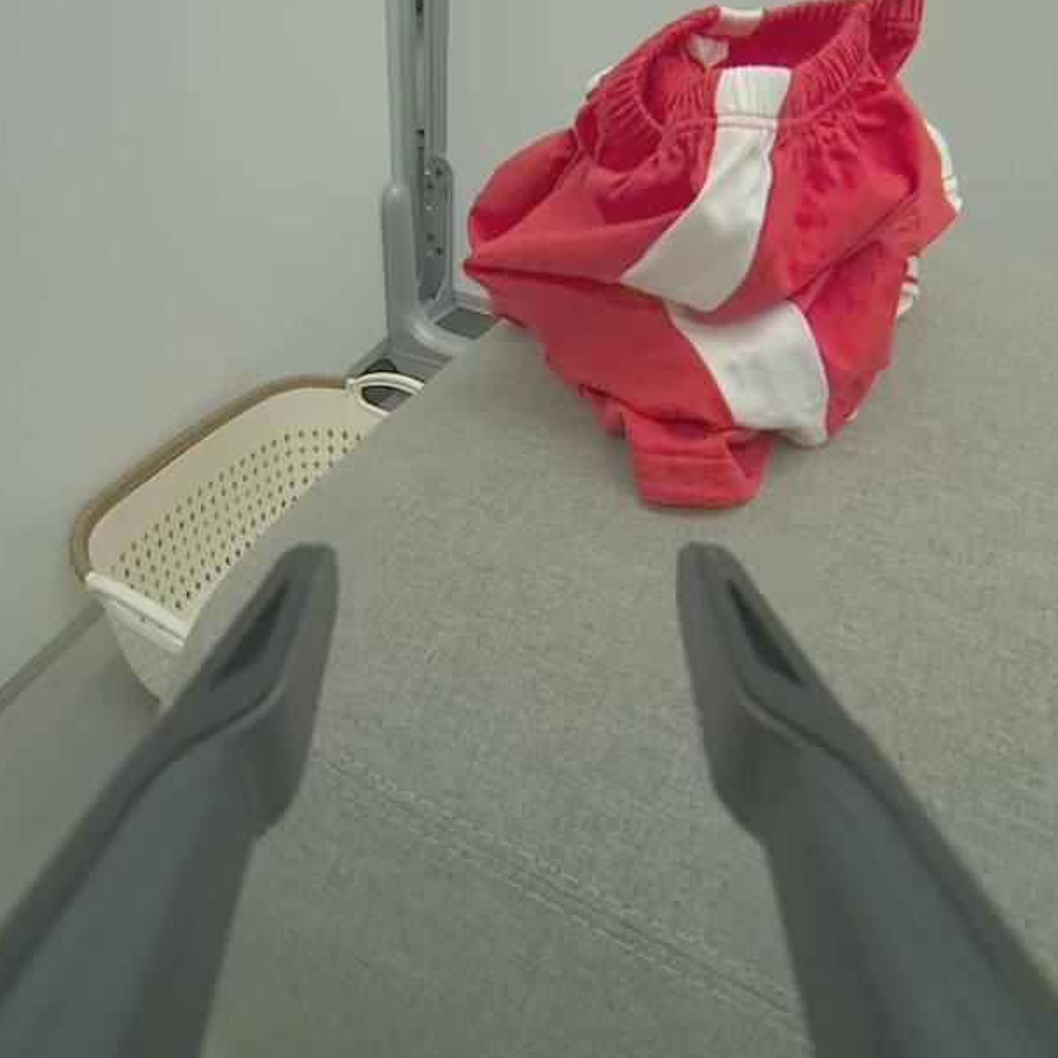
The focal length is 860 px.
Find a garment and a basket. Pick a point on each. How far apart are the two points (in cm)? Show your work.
Garment: at (723, 254), depth ≈ 26.0 cm
Basket: at (219, 498), depth ≈ 71.6 cm
Offset across the image ≈ 29.9 cm
Depth offset = 71.6 - 26.0 = 45.6 cm
Distance = √(offset across the image² + depth offset²) = √(29.9² + 45.6²) = 54.5 cm
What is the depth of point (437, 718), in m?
0.255
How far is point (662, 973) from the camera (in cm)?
21.9
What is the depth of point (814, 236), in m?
0.277
